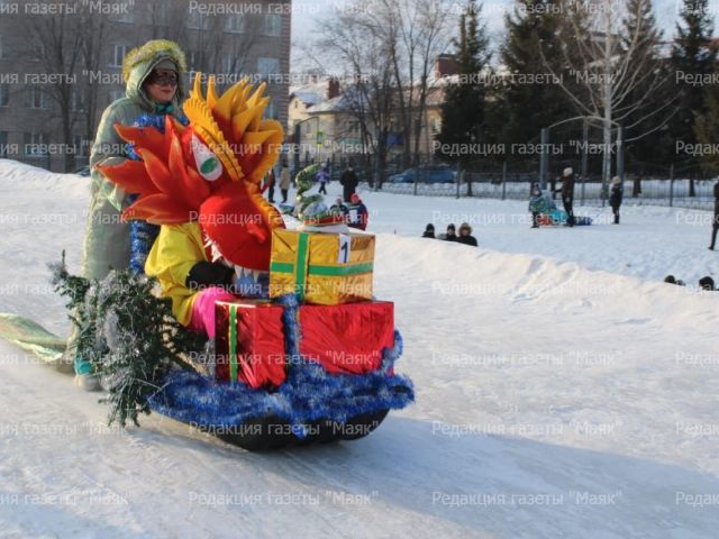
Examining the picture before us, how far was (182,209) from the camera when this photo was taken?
6.06m

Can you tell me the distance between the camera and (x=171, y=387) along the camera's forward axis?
19.3 feet

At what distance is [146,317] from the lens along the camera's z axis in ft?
19.5

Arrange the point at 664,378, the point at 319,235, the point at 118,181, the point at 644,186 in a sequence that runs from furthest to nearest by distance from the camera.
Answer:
1. the point at 644,186
2. the point at 664,378
3. the point at 118,181
4. the point at 319,235

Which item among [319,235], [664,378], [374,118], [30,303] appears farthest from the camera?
[374,118]

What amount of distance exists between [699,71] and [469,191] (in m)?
16.2

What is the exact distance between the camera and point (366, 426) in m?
5.81

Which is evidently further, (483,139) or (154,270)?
(483,139)

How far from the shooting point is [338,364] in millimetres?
5565

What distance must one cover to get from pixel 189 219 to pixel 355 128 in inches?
2108

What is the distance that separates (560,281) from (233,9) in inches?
1557

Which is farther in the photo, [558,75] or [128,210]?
[558,75]

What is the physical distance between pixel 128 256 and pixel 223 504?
9.13 feet

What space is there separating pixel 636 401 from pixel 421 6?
44.8 m

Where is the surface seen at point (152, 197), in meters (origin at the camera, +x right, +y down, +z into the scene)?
(-1.32, -0.46, 6.09)

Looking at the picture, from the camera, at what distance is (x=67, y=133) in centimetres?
4835

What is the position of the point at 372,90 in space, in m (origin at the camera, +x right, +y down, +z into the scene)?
(0.73, -10.12, 54.26)

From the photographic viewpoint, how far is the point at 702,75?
146 feet

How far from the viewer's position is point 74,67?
49161mm

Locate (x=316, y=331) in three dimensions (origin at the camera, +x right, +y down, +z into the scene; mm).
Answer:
(-247, 356, 5478)

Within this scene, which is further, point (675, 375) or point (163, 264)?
point (675, 375)

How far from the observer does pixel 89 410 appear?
668 centimetres

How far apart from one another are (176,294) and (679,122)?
45506 millimetres
